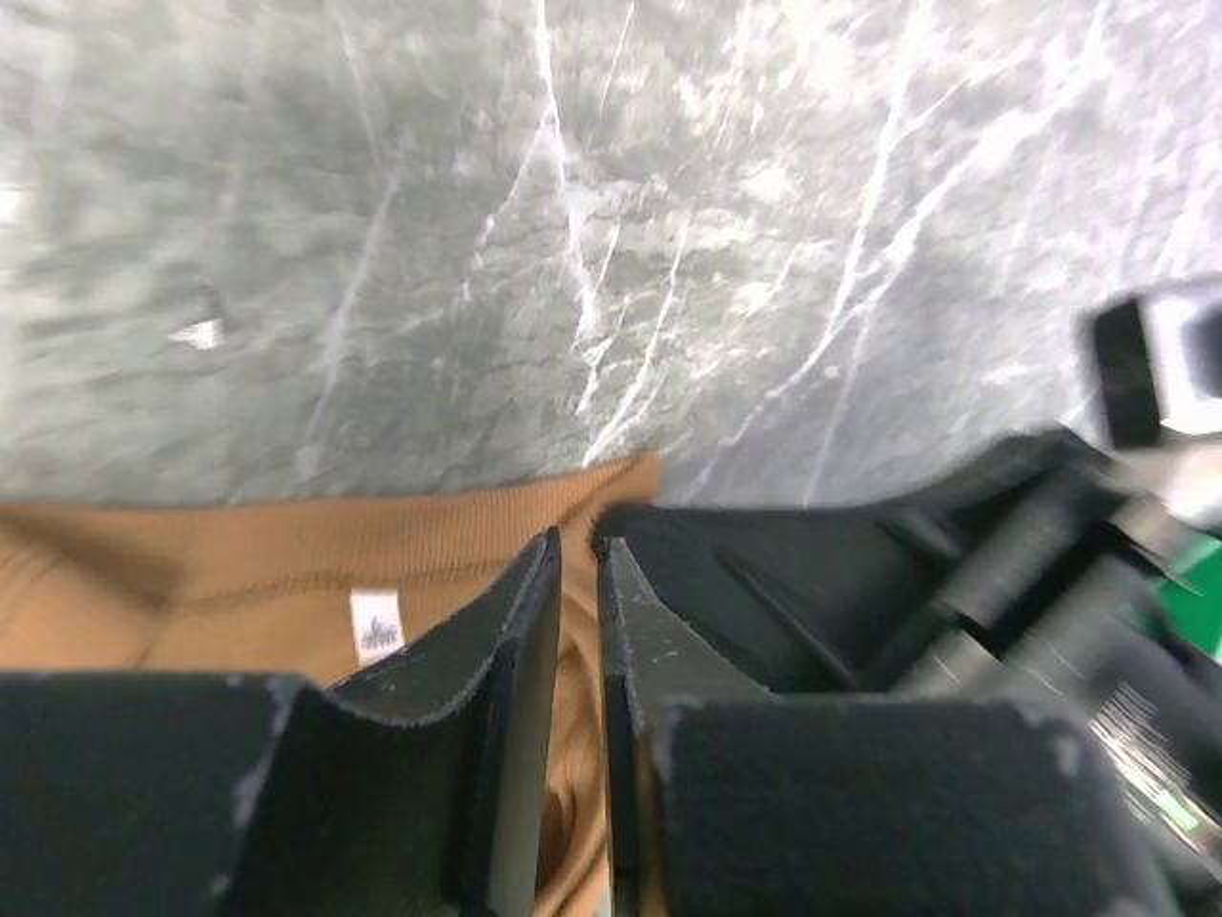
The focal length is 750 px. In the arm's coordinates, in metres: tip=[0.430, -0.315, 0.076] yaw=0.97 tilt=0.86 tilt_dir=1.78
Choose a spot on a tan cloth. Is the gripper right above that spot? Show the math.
Tan cloth: pixel (210, 591)
Where the gripper would land: (453, 482)
Gap right in the image ≈ -0.058 m
Gap up in the image ≈ -0.012 m
Image right, in the arm's axes = (cos(yaw), sin(yaw)) = (cos(0.97), sin(0.97)) = (0.565, 0.825)
Image up, in the arm's axes = (-sin(yaw), cos(yaw)) = (-0.825, 0.565)
Move = gap right * image right + gap up * image up = -0.058 * (0.565, 0.825) + (-0.012) * (-0.825, 0.565) = (-0.023, -0.055) m
Target = tip + move = (0.430, -0.315) + (-0.023, -0.055) = (0.407, -0.370) m
Distance to move = sqrt((-0.023)^2 + (-0.055)^2) = 0.060 m
Lined up (within 0.02 m)? 0.060 >= 0.02, so no
